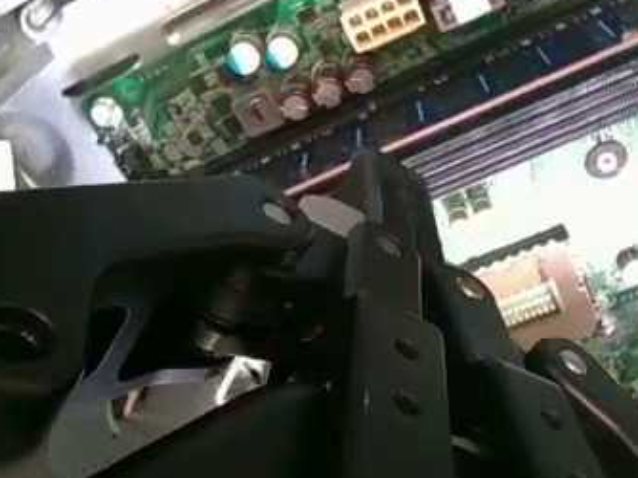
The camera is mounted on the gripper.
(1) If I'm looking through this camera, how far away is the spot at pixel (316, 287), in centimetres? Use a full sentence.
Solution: In this image, the depth of the spot at pixel (316, 287) is roughly 11.0 centimetres.
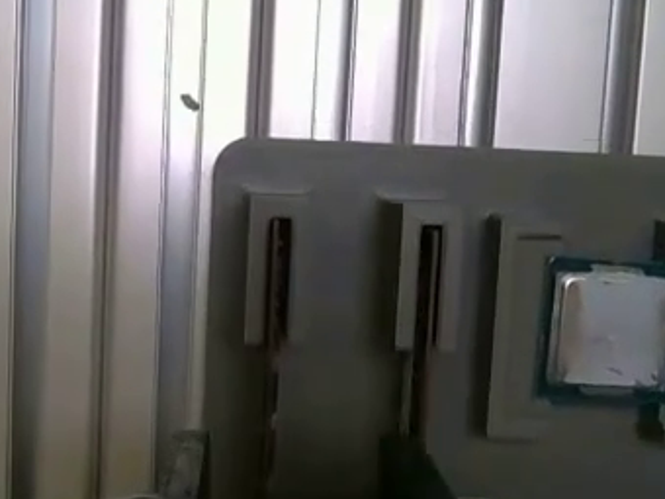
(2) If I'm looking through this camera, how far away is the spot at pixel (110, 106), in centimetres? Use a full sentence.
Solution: In this image, the depth of the spot at pixel (110, 106) is roughly 20.1 centimetres.
